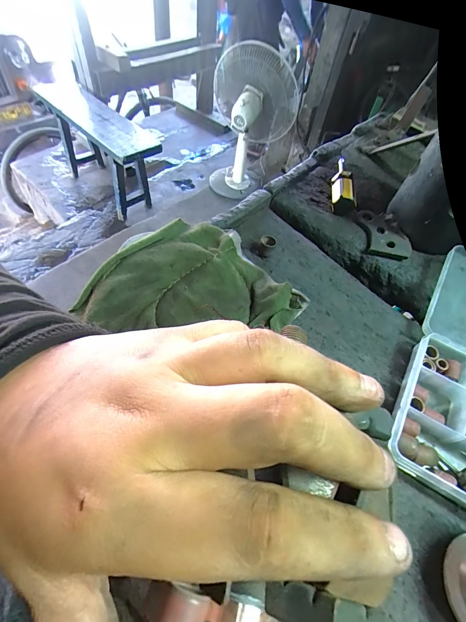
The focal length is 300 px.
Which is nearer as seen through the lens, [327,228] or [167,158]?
[327,228]

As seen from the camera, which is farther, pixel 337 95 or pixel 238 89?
pixel 238 89

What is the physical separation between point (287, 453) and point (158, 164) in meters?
2.720

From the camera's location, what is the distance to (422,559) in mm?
165

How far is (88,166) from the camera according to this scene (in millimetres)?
2150

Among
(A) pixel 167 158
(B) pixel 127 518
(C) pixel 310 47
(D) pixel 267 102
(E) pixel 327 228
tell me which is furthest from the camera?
(A) pixel 167 158

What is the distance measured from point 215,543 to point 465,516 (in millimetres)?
194

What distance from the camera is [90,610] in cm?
9.1

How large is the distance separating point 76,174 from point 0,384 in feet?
8.091

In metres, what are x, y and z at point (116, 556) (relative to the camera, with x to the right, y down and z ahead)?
(-0.027, 0.056, 0.069)

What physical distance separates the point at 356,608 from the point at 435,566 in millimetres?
116

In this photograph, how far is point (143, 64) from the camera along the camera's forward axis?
6.308 ft

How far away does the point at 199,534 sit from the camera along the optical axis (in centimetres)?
6.8

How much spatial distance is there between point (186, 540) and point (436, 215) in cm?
29.2

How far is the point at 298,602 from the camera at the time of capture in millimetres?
81

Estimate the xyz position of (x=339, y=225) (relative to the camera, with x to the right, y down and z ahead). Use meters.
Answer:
(0.102, -0.081, 0.290)

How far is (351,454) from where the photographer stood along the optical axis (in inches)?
3.05

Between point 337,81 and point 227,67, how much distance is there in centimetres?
85.7

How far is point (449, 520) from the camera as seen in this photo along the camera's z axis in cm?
17.8

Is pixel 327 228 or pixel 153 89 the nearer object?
pixel 327 228

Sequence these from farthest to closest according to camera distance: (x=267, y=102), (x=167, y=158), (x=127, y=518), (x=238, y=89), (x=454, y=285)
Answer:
(x=167, y=158) → (x=238, y=89) → (x=267, y=102) → (x=454, y=285) → (x=127, y=518)

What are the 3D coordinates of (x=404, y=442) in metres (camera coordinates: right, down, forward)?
(0.105, 0.080, 0.185)

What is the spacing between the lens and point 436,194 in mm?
247
